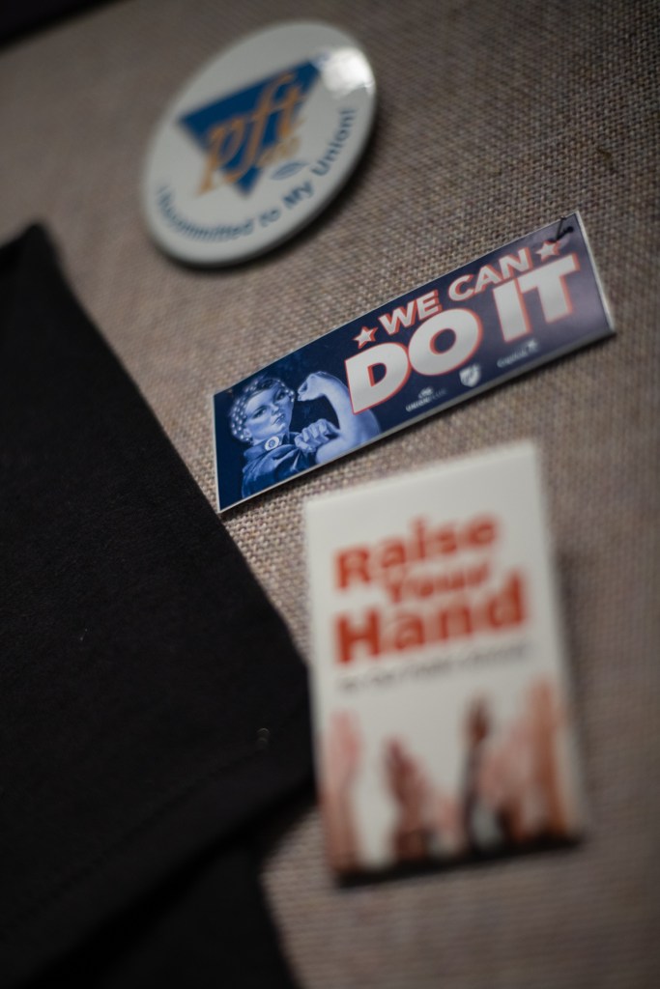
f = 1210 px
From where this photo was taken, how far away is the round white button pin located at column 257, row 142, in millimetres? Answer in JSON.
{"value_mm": 264}
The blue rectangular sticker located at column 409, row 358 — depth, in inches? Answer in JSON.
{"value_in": 8.7}
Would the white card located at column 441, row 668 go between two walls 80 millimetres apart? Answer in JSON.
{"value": true}
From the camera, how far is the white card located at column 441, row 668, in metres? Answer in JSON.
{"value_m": 0.185}
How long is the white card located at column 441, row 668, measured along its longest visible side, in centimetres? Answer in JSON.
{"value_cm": 6.1}
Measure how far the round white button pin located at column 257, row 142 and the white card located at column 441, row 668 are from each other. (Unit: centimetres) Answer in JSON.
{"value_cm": 13.4}
